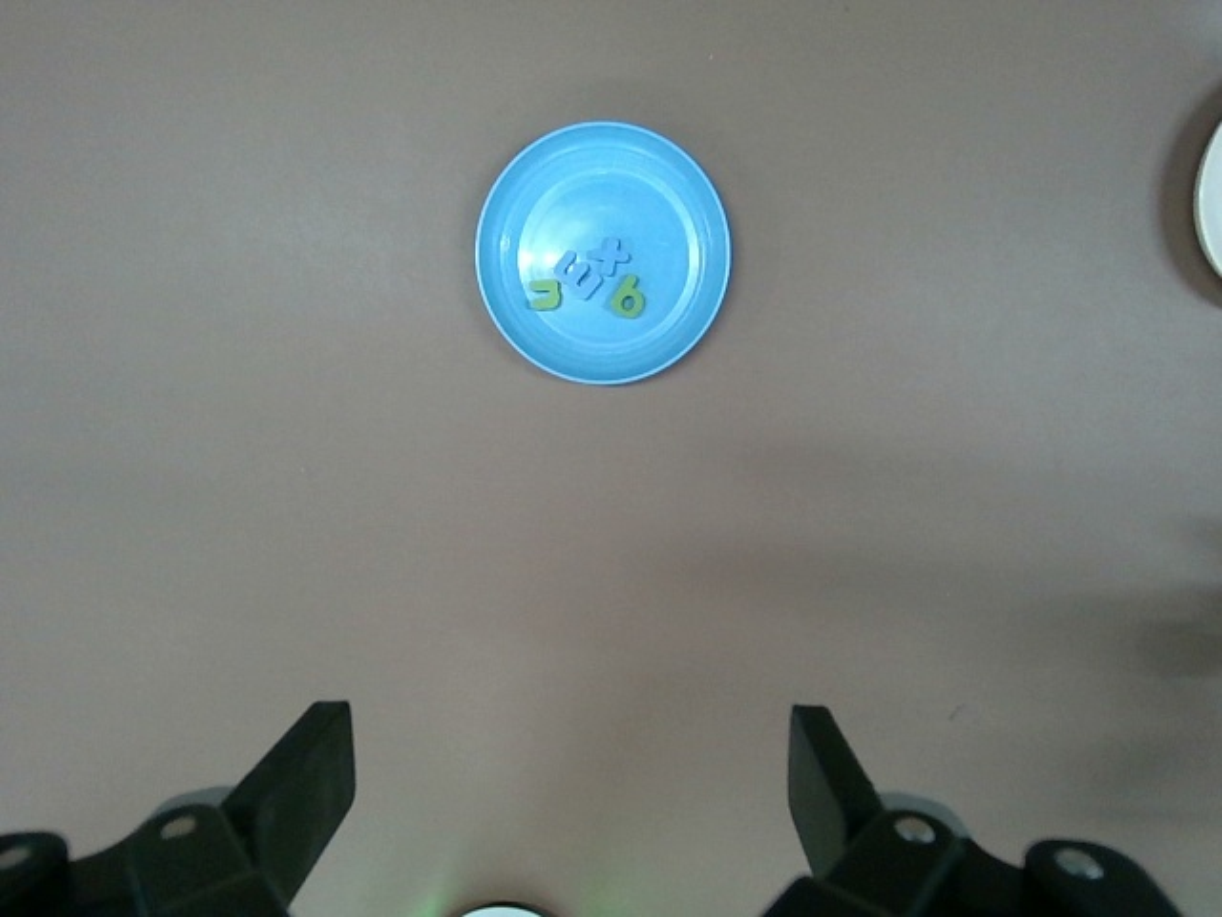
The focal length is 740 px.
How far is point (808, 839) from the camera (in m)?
0.134
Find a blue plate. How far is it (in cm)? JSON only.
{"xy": [604, 230], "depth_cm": 59.1}
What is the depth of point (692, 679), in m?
0.665
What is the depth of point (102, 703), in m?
0.670
